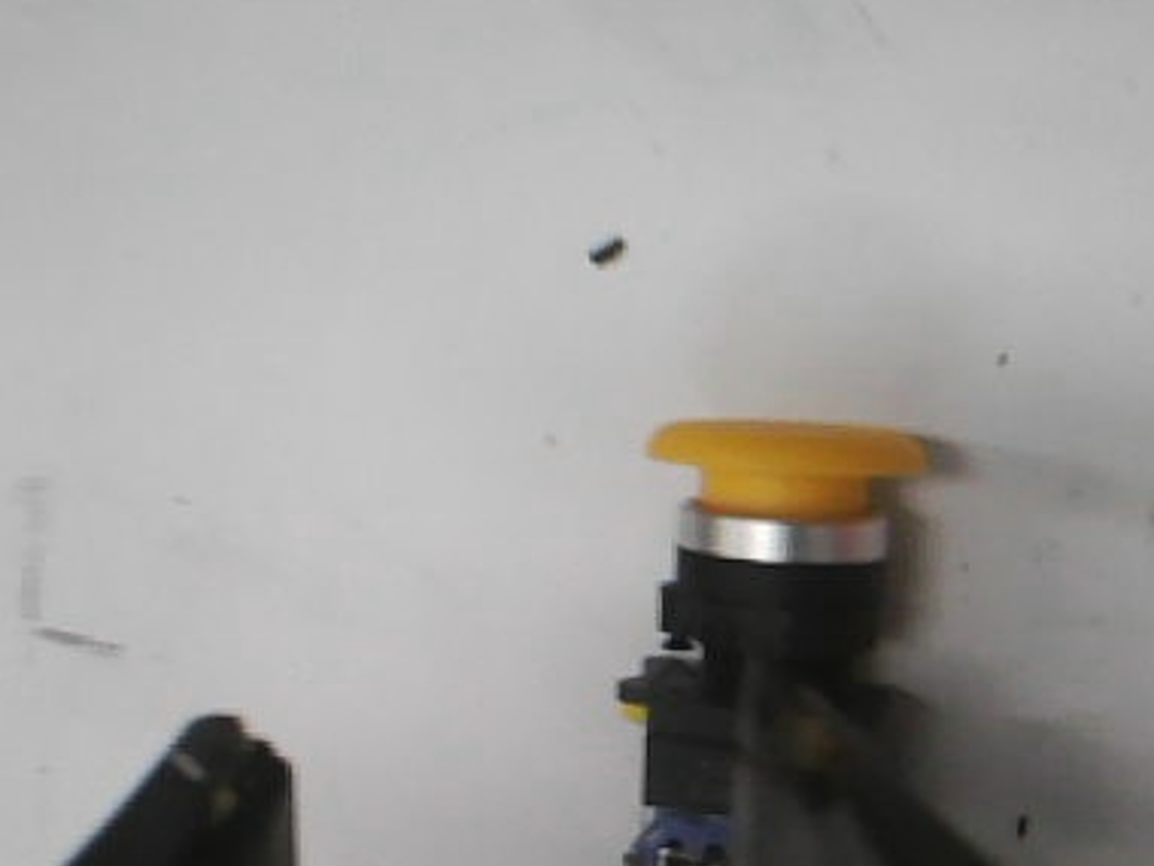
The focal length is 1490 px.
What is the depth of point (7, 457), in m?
0.27
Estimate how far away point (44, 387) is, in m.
0.27
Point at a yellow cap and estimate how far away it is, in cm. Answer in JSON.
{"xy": [763, 469], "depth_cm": 19.5}
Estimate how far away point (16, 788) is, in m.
0.27
